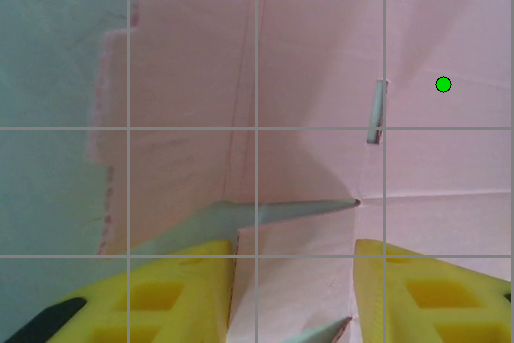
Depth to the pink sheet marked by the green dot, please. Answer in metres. roughly 0.127 meters
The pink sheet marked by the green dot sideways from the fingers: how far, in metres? right by 0.053 meters
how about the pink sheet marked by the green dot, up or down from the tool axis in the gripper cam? up
